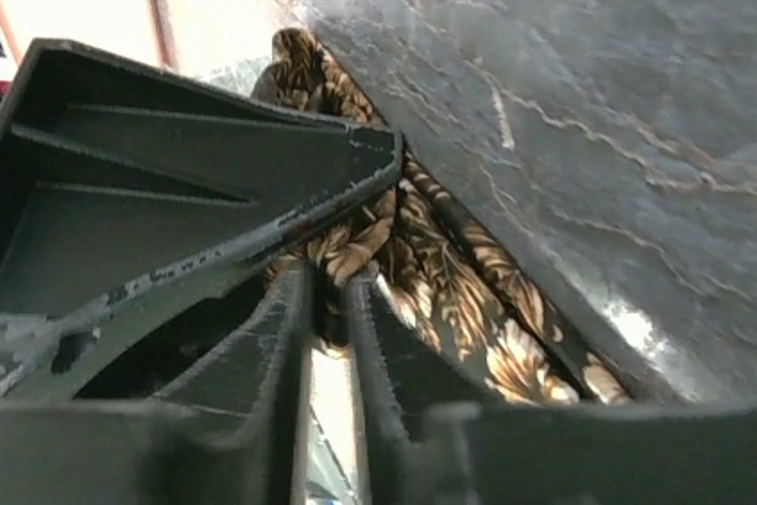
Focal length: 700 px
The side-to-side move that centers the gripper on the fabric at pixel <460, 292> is 26 mm to the right.
